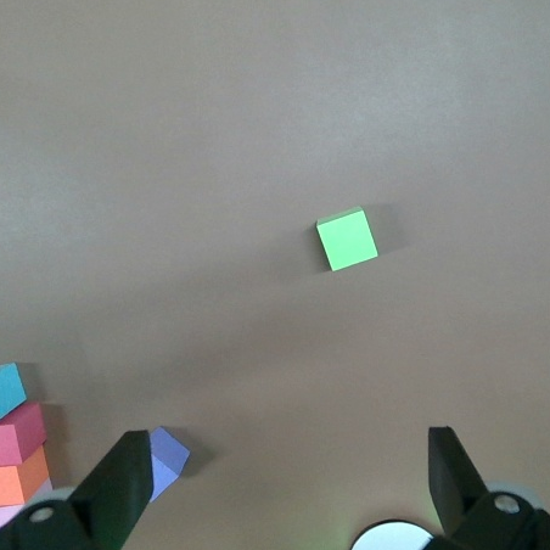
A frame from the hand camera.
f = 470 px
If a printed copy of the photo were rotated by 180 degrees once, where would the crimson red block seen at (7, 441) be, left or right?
Right

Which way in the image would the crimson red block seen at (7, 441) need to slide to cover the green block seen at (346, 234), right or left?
Right

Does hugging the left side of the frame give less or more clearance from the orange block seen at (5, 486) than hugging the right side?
Less

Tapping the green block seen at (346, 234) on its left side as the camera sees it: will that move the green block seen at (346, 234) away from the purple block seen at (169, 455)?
Yes

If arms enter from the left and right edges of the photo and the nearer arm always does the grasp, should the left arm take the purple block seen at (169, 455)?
Yes

